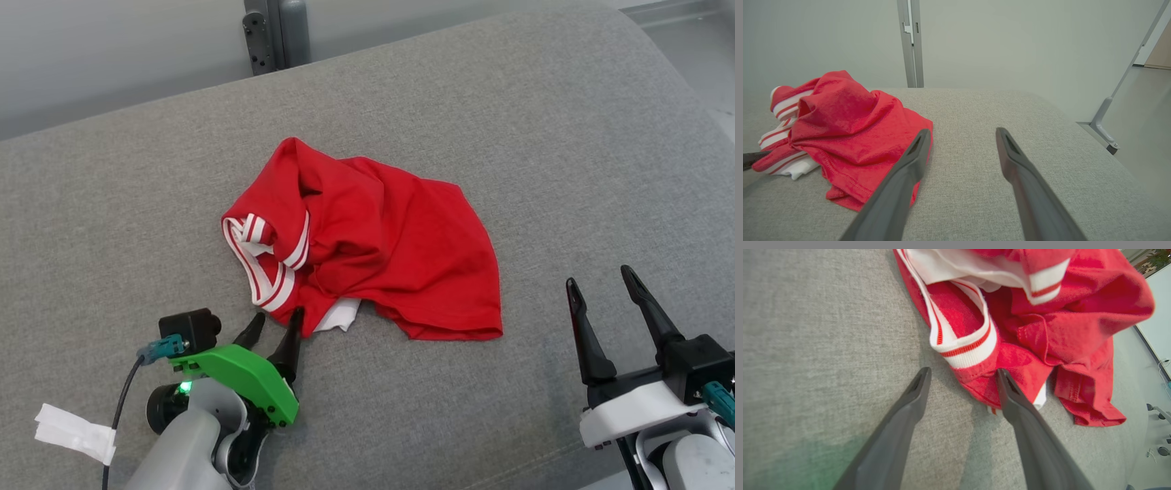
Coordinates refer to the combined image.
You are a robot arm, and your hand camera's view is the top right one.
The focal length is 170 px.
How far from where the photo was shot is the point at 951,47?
0.684m

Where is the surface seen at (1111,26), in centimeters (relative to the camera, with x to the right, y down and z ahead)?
(64.4, -38.8, 65.1)

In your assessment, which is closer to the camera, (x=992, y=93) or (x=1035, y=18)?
(x=992, y=93)

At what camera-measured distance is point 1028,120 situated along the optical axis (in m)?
0.350

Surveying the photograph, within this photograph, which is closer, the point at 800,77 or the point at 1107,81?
the point at 800,77

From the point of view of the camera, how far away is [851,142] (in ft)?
0.698

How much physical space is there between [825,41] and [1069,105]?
1.148 m

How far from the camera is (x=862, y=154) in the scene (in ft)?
0.681

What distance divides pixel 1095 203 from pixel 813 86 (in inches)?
16.25

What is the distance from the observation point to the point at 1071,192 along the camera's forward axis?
0.217 meters

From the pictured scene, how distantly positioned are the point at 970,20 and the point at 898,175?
2.294 feet

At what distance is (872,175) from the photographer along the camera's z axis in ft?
0.656

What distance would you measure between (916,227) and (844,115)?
0.160 metres

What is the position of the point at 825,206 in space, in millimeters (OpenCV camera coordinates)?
(-145, 96, 177)

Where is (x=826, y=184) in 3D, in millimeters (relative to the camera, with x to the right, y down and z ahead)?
(-159, 79, 196)

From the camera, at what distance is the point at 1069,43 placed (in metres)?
0.691

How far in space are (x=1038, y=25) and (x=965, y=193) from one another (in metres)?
0.724

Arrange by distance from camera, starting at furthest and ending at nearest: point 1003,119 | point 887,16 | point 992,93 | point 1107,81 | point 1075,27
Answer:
1. point 1107,81
2. point 1075,27
3. point 887,16
4. point 992,93
5. point 1003,119

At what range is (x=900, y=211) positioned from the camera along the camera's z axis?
6.5cm

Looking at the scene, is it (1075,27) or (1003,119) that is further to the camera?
(1075,27)

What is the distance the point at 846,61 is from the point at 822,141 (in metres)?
0.614

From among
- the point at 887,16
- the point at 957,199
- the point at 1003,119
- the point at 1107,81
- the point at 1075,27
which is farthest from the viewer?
the point at 1107,81

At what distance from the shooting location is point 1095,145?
1.009 ft
